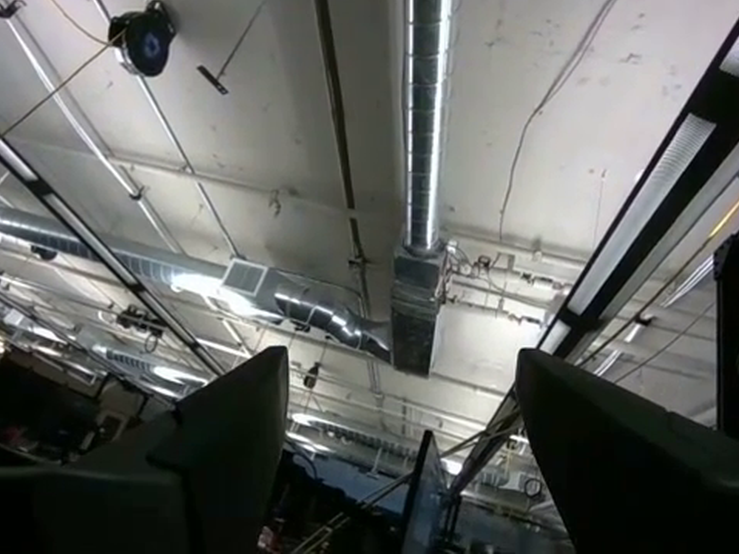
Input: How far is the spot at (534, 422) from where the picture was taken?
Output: Approximately 9.7 centimeters.
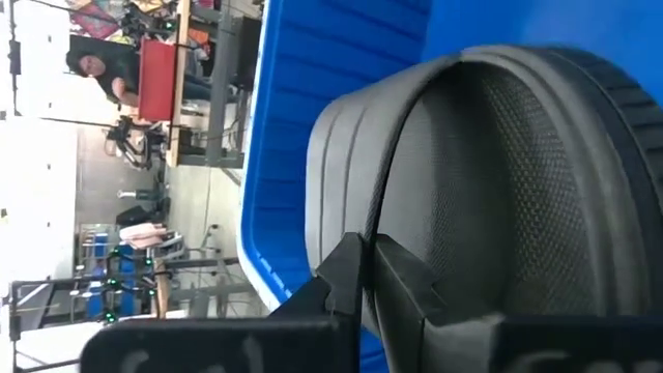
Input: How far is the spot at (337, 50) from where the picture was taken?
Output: Approximately 35.5 centimeters.
